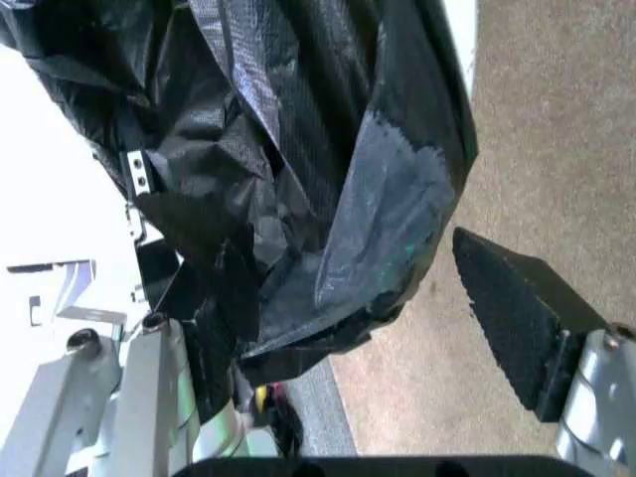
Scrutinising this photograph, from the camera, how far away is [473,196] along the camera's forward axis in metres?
0.543

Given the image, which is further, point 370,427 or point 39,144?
point 370,427

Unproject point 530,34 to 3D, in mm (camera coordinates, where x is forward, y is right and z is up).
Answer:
(468, 316, 226)

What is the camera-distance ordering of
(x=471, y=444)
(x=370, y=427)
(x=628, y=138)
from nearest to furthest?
(x=628, y=138) < (x=471, y=444) < (x=370, y=427)

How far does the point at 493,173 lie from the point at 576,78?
0.449 feet

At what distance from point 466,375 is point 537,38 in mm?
414

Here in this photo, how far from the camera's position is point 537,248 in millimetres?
471

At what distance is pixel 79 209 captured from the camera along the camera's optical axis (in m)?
0.581

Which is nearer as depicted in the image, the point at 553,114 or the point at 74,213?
the point at 553,114

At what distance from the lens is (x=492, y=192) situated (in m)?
0.518

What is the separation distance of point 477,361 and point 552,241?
0.188 meters

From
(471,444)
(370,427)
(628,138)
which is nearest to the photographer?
(628,138)

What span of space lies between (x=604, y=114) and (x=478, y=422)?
1.284 ft

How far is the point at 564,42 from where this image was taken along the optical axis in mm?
436

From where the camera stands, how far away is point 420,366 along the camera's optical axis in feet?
2.092

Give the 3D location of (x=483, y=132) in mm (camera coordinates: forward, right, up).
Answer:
(524, 275, 131)

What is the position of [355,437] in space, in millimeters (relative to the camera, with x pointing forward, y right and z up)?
(797, 99, -370)

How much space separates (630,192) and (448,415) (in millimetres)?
377

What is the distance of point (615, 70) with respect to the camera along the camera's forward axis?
1.304 feet

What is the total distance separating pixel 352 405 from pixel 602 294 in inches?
21.43

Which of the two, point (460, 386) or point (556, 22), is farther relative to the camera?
point (460, 386)

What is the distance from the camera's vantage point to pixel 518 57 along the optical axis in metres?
0.482

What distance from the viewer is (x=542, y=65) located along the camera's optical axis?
0.458 metres
